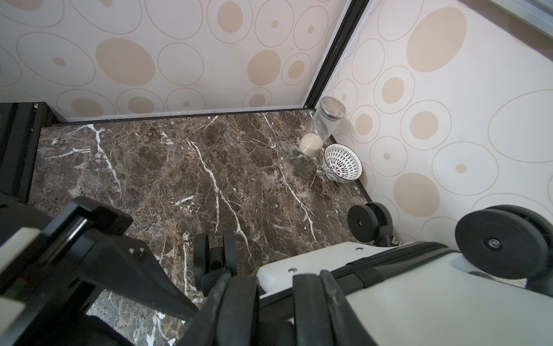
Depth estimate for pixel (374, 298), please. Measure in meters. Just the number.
0.14

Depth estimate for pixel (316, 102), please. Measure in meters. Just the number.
0.73

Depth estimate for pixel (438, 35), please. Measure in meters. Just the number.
0.39

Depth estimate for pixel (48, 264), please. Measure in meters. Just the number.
0.11

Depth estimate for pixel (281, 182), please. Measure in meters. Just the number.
0.50

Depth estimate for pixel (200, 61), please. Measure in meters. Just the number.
0.49

